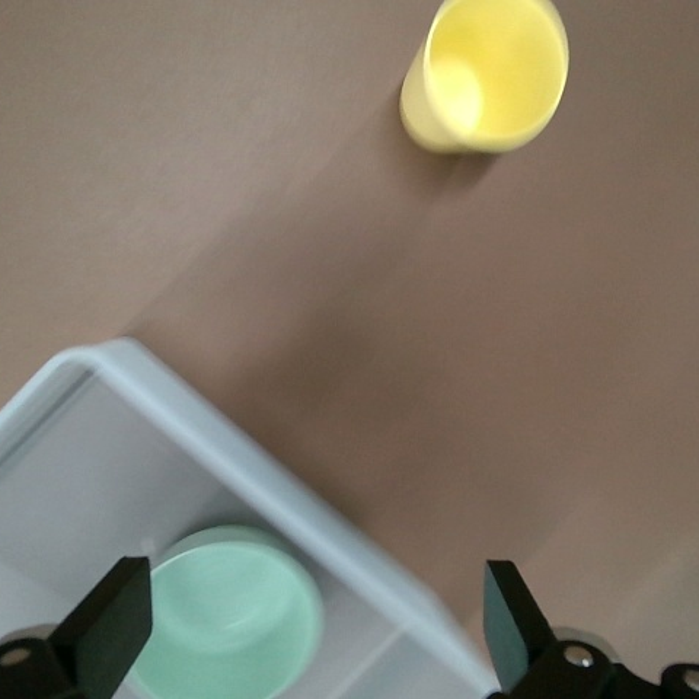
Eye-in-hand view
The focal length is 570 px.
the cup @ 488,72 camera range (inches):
13.4
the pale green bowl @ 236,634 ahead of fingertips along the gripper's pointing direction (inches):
8.8
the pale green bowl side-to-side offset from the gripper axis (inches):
left 2.9
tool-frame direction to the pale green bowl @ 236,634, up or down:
down
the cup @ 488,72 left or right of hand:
right
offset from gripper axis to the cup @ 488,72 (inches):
right 3.6, up 8.6
